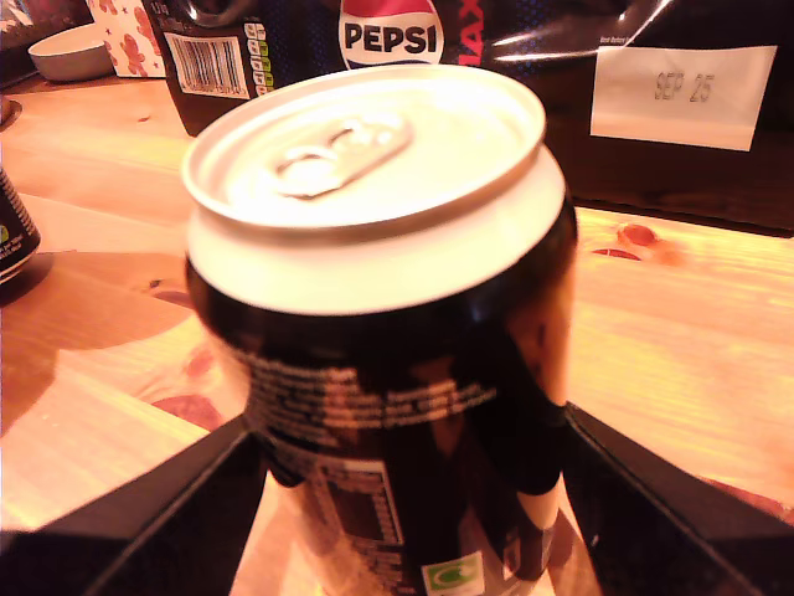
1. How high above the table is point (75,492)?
About 0 mm.
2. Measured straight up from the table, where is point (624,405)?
About 0 mm.
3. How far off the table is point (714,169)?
About 26 mm.
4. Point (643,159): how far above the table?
About 27 mm.
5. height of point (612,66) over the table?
About 63 mm.
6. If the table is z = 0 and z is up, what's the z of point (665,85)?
About 57 mm.
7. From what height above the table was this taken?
About 144 mm.
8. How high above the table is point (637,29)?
About 76 mm.
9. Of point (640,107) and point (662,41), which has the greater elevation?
Point (662,41).
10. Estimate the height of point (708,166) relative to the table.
About 27 mm.
